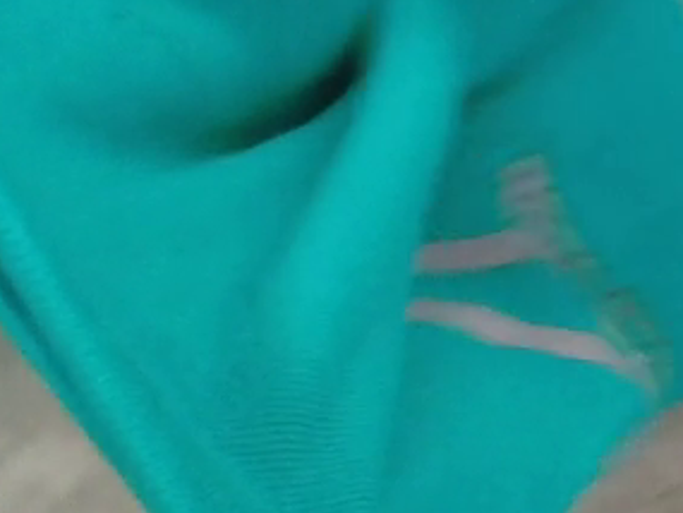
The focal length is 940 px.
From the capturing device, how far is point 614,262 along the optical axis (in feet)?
1.36

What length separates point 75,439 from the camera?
33.0cm

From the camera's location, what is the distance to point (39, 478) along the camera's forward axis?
0.32 m

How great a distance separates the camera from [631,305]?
16.40 inches

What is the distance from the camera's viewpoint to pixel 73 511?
321 millimetres

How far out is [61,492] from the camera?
322mm

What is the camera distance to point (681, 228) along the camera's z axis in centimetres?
43.1
